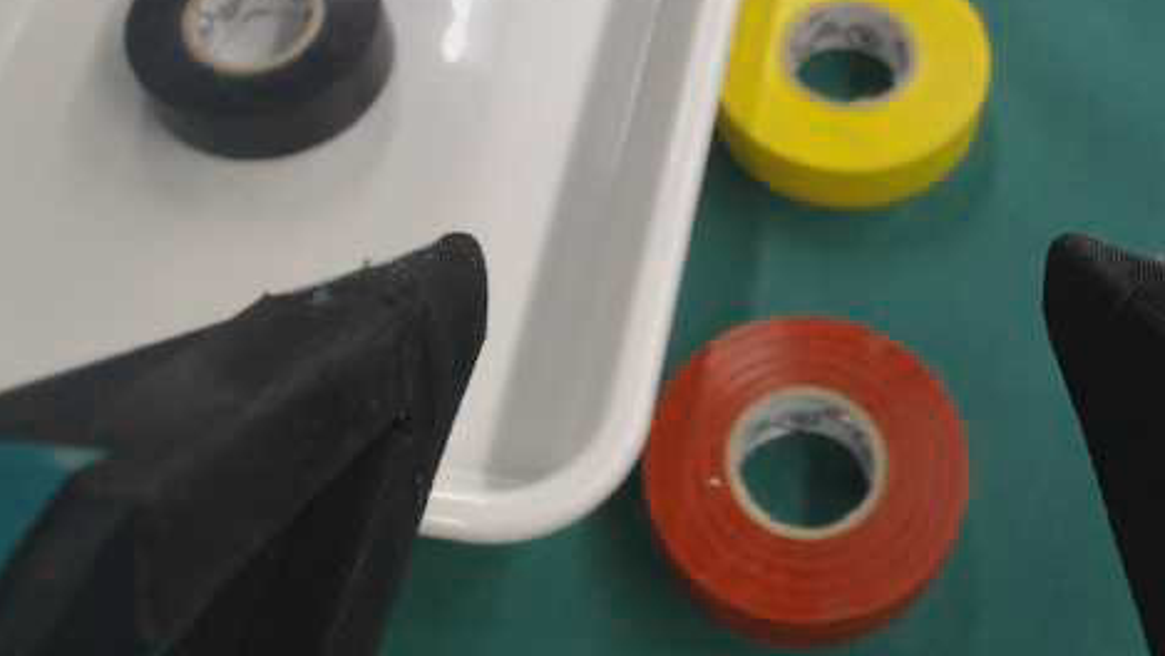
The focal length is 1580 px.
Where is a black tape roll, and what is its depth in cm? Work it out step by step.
Position in the image: (259, 45)
Opposite edges: (141, 80), (381, 0)
Apparent size = √((381 − 141)² + (80 − 0)²) = 253 px
Physical size ≈ 6.4 cm
Depth = focal length × physical size / apparent size = 1580 × 6.4 / 253 = 40.0 cm
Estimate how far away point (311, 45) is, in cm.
41.0
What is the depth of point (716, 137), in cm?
42.4
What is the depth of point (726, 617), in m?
0.347
